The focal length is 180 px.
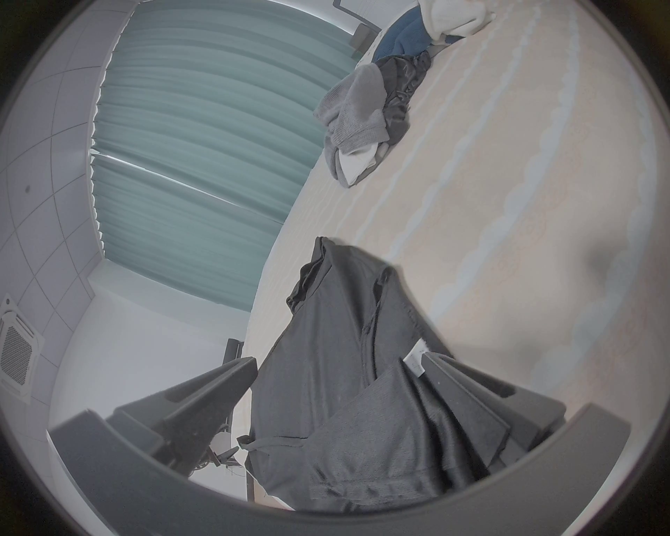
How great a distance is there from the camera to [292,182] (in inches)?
57.79

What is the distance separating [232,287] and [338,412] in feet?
8.11

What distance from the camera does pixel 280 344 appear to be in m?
0.37

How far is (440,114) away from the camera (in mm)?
163

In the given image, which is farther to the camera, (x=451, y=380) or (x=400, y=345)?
(x=400, y=345)

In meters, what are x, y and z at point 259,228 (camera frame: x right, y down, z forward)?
(-0.753, -0.405, 1.719)

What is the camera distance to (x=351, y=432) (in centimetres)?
12.4

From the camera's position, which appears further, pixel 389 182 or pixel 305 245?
pixel 305 245

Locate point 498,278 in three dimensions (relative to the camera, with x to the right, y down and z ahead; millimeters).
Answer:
(96, 6, 84)

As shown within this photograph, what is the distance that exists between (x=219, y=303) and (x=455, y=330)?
2.90 metres

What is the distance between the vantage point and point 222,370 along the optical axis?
0.07m

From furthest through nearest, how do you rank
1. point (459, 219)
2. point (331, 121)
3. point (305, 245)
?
point (305, 245)
point (331, 121)
point (459, 219)

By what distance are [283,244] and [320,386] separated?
811mm

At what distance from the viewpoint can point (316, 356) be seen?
227 millimetres

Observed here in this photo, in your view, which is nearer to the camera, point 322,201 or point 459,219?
point 459,219

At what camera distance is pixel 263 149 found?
1249 millimetres

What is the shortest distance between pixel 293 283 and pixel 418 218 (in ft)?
1.20

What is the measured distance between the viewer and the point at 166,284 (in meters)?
1.93

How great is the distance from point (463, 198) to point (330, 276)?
196 mm

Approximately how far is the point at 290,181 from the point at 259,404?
5.101ft

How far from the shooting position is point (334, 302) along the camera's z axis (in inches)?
9.21

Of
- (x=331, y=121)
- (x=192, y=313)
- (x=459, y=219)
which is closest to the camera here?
(x=459, y=219)

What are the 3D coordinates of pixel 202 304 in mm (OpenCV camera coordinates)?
(-1869, 508, 2199)
